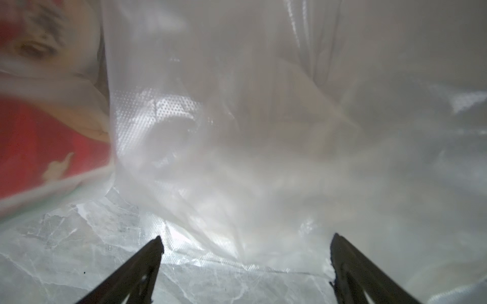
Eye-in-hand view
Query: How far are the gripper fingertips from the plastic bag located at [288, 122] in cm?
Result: Roughly 9.0cm.
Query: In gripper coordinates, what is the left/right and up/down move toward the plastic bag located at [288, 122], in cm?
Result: Right 3.5cm, then up 4.6cm.
